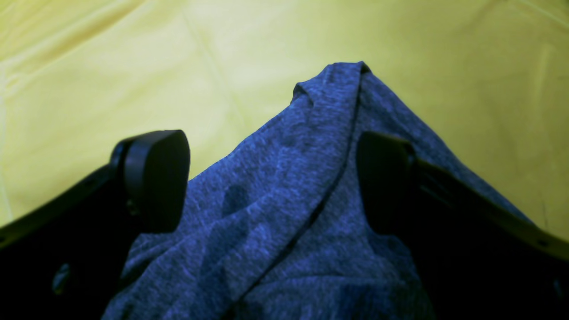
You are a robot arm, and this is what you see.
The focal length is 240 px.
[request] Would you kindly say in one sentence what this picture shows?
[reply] The picture shows a black two-fingered gripper over a rumpled dark blue cloth on a yellowish surface.
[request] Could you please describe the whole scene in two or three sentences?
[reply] A crumpled piece of dark blue cloth lies on a plain yellowish surface, with folds running across it. Two black gripper fingers reach in from the lower left and lower right, on either side of part of the cloth.
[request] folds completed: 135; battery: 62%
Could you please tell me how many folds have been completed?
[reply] 135 folds
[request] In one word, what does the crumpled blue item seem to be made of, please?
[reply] Fabric
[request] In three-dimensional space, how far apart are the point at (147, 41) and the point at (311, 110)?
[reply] ~189 mm
